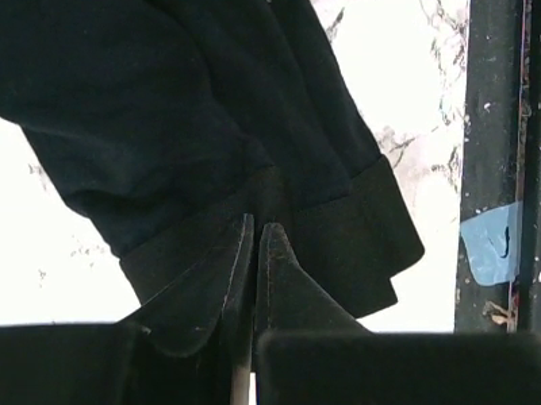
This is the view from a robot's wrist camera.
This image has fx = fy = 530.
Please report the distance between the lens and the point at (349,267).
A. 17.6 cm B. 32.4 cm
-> A. 17.6 cm
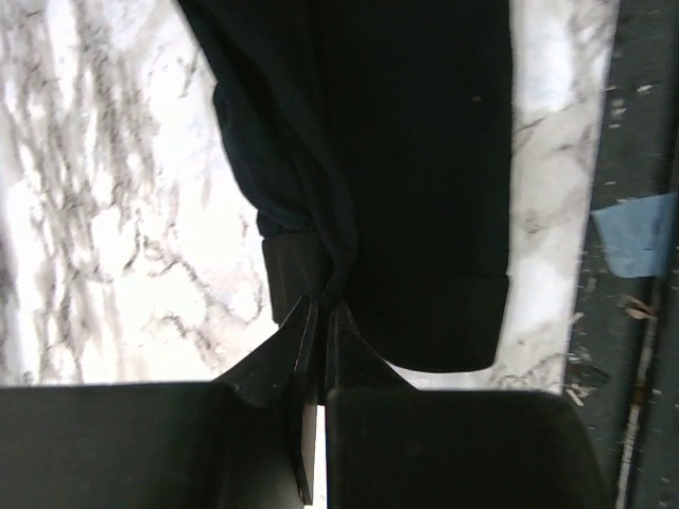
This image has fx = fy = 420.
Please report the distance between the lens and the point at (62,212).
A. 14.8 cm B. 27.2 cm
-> B. 27.2 cm
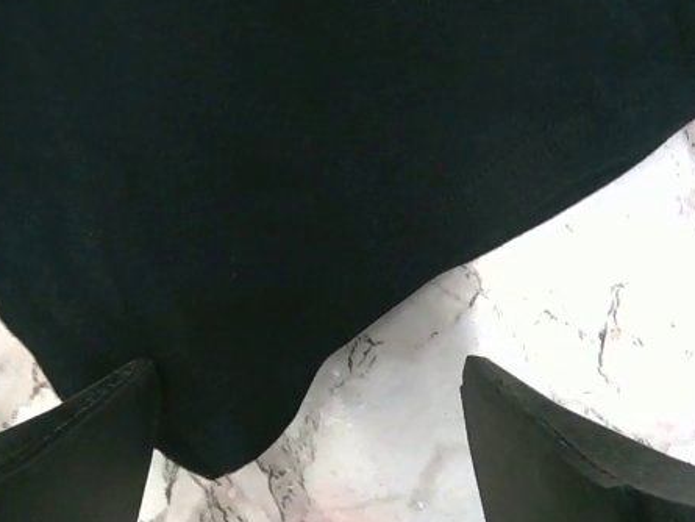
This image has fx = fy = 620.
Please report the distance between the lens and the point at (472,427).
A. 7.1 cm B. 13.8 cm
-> B. 13.8 cm
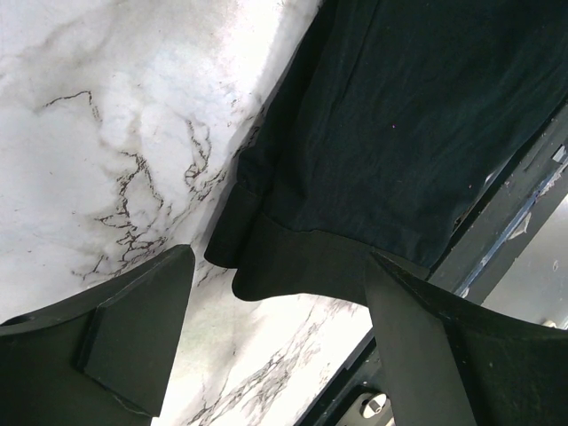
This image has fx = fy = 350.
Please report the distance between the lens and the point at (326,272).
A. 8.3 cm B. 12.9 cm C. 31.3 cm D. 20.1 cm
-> D. 20.1 cm
